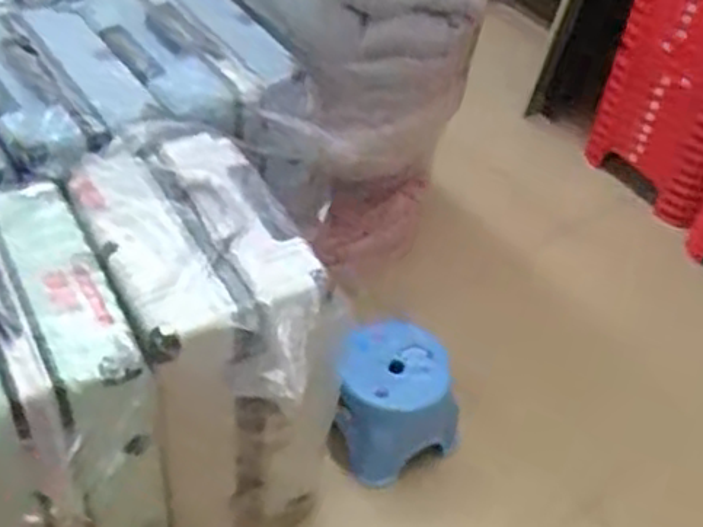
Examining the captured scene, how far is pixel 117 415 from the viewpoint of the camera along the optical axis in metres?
1.172

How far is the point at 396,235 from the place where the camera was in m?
2.242

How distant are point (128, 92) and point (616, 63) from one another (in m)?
1.585

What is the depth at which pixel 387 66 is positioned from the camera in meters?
1.774

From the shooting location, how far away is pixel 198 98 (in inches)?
62.83

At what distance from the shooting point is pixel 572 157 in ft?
8.801

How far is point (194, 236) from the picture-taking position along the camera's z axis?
1351mm

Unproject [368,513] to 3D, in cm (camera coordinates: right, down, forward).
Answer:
(3.4, 49.1, 180.0)

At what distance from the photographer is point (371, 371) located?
1.755 metres

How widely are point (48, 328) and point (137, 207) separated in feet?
0.842

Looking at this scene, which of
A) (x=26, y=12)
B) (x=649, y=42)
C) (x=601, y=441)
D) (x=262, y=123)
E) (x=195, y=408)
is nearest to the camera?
(x=195, y=408)

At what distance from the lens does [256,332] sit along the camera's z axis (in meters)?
1.251

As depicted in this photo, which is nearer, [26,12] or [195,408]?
[195,408]

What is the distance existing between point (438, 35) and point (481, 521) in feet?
3.185

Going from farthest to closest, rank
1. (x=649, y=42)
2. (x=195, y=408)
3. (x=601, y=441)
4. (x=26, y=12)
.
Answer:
(x=649, y=42)
(x=601, y=441)
(x=26, y=12)
(x=195, y=408)

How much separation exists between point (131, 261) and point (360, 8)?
2.334 ft

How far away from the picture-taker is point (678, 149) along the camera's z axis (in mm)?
2503

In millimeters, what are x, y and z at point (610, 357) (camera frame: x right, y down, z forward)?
(667, 242, 2349)

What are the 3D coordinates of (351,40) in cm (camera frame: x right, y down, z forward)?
(0.0, -42.8, 175.1)

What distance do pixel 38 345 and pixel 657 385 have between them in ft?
5.199

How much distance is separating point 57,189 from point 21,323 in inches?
11.10

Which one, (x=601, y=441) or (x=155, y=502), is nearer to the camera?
(x=155, y=502)

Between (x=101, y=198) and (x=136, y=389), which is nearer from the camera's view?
(x=136, y=389)
